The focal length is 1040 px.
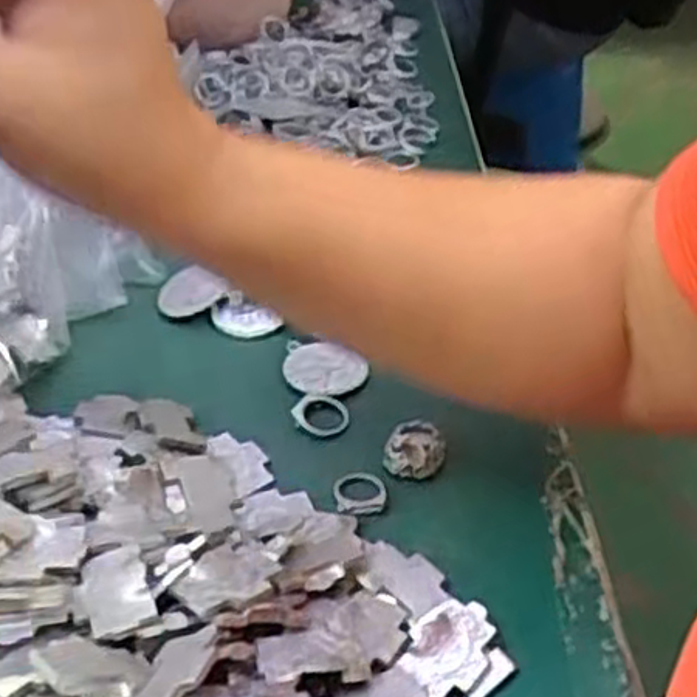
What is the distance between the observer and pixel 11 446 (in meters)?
0.422

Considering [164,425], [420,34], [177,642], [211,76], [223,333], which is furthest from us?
[420,34]

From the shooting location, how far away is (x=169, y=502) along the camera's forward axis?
0.407 metres

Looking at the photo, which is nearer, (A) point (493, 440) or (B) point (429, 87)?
(A) point (493, 440)

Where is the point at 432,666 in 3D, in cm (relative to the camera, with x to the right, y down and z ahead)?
(2.9, 10.9, 36.0)

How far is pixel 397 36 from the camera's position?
71.9 cm

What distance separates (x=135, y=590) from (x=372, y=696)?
0.084 m

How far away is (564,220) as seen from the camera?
35.0cm

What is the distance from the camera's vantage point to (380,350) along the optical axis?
1.188ft

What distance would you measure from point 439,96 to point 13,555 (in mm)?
415

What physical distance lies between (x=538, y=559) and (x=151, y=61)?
0.777 ft

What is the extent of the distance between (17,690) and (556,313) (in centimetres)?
20.5

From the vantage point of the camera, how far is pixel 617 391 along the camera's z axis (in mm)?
379

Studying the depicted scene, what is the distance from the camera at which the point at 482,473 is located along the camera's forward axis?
0.444m

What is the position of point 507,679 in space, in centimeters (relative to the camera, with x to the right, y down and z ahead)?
(5.5, 11.5, 36.3)

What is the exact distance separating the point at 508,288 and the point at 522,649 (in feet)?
0.429

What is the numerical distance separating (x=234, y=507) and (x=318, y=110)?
31.1 centimetres

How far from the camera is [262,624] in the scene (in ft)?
1.168

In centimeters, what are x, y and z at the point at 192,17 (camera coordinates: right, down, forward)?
(-9.6, -20.5, 65.2)

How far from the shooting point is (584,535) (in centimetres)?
41.4

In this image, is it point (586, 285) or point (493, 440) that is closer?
point (586, 285)

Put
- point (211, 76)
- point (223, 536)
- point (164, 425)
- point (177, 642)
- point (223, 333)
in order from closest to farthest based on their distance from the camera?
point (177, 642), point (223, 536), point (164, 425), point (223, 333), point (211, 76)

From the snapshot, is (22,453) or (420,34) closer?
(22,453)
